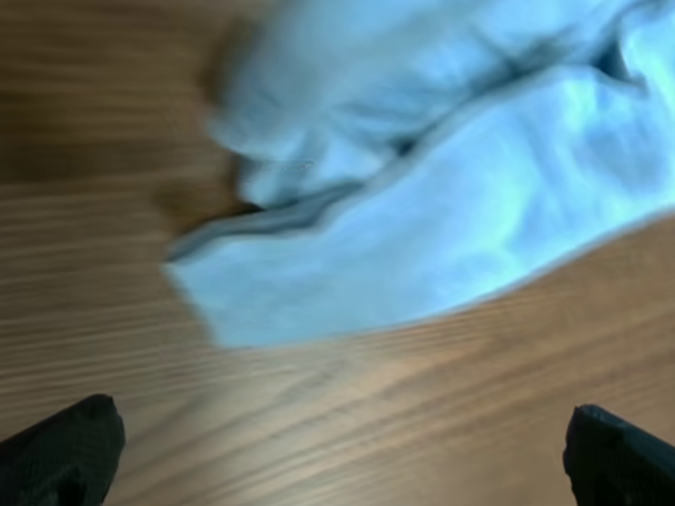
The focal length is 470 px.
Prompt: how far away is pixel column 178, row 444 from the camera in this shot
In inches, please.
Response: 6.9 inches

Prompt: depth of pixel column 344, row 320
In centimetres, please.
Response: 16.7 centimetres

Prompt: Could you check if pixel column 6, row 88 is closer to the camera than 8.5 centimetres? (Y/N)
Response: N

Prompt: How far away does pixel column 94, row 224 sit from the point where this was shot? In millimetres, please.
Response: 133 millimetres

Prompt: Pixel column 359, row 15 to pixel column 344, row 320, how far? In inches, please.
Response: 3.8 inches

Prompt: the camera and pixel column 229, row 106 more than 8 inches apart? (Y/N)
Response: N

